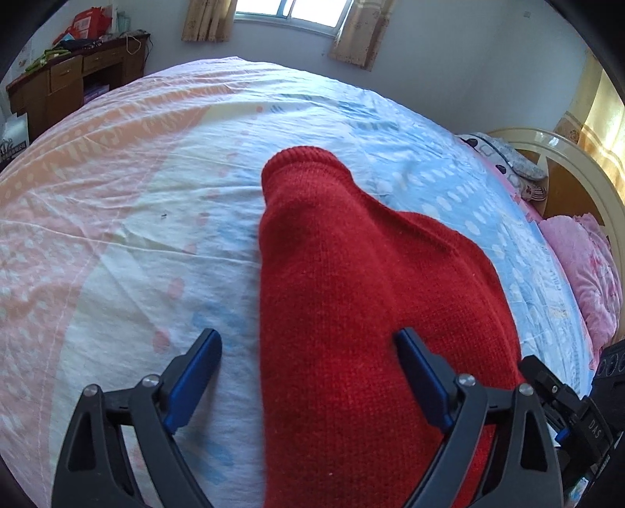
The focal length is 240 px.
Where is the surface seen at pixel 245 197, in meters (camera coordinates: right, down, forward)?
(-0.048, -0.055, 0.184)

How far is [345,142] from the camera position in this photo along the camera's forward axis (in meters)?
0.309

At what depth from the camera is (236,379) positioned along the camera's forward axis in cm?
10.4

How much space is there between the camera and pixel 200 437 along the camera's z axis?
81mm

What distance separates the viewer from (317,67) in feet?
4.435

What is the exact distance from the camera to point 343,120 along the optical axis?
38.0 centimetres

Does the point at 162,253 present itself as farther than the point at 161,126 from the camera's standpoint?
No

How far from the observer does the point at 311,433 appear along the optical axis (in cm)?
7.0

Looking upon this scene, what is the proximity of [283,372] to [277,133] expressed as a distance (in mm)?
283

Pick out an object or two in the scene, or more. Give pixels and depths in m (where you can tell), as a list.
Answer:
- bedsheet (116, 203): 0.141 m
- wooden desk (74, 77)
- window (296, 12)

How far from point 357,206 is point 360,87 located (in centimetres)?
192.2

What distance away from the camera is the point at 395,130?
0.481 metres

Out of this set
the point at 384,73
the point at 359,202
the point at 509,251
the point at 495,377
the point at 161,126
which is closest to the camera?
the point at 495,377

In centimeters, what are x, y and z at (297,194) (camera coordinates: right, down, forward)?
(-0.4, -4.1, 13.3)

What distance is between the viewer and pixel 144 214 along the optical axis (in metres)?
0.145

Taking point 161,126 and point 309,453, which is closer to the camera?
point 309,453

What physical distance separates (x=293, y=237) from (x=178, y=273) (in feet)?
0.239

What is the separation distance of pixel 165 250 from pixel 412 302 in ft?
0.501
